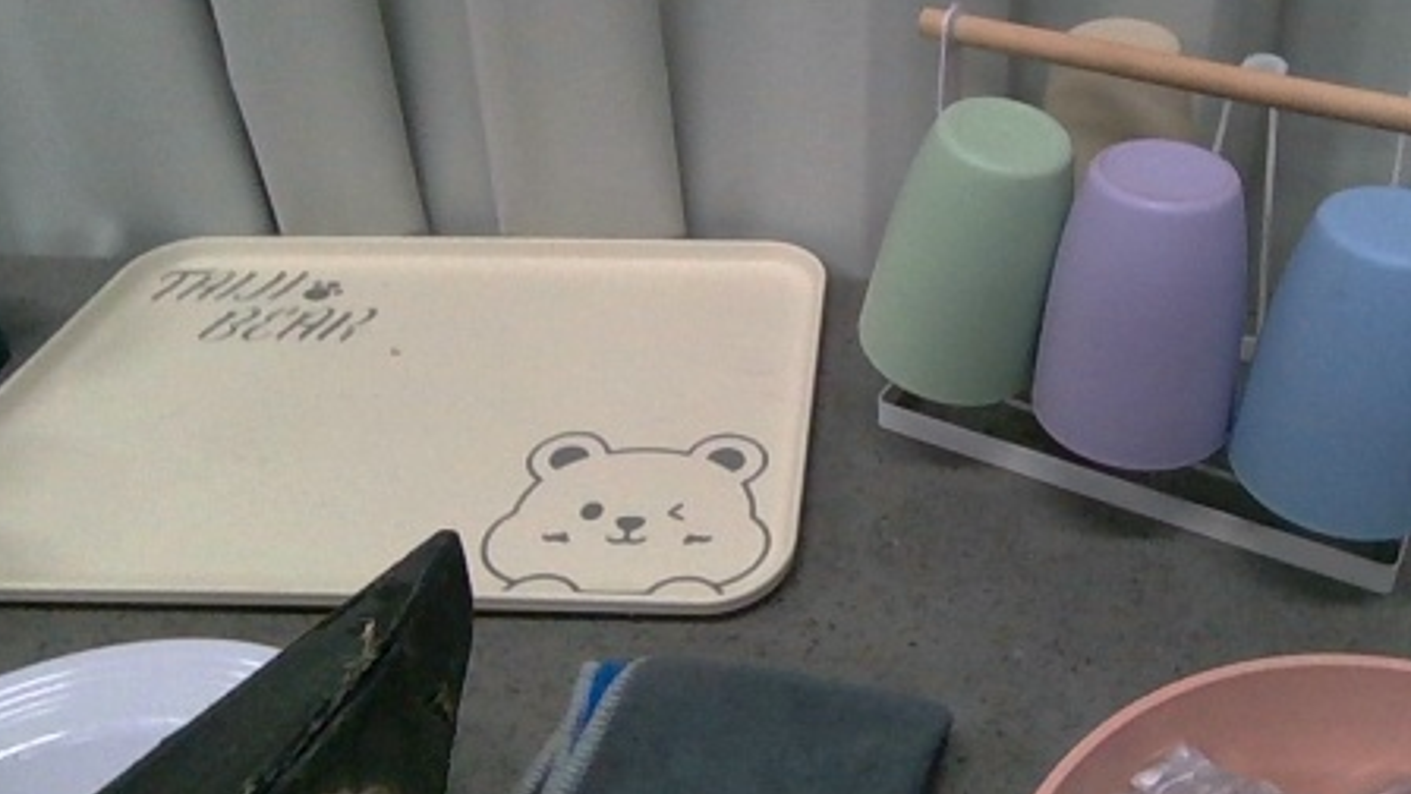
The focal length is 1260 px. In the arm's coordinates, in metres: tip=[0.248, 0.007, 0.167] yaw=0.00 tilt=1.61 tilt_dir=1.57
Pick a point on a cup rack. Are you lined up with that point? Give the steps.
Cup rack: pixel (1204, 502)
Where the gripper would land if lowered straight down: below the picture
Gap right in the picture ≈ 0.123 m
Gap up in the picture ≈ 0.329 m
Picture right, in the arm's axes = (cos(yaw), sin(yaw)) = (cos(0.00), sin(0.00)) = (1.000, 0.000)
Picture up, in the arm's axes = (-sin(yaw), cos(yaw)) = (0.000, 1.000)
Move = gap right * picture right + gap up * picture up = 0.123 * (1.000, 0.000) + 0.329 * (0.000, 1.000) = (0.123, 0.329) m
Target = tip + move = (0.248, 0.007) + (0.123, 0.329) = (0.371, 0.336) m
Length of the move = sqrt(0.123^2 + 0.329^2) = 0.351 m
Lined up (within 0.02 m)? 0.351 >= 0.02, so no
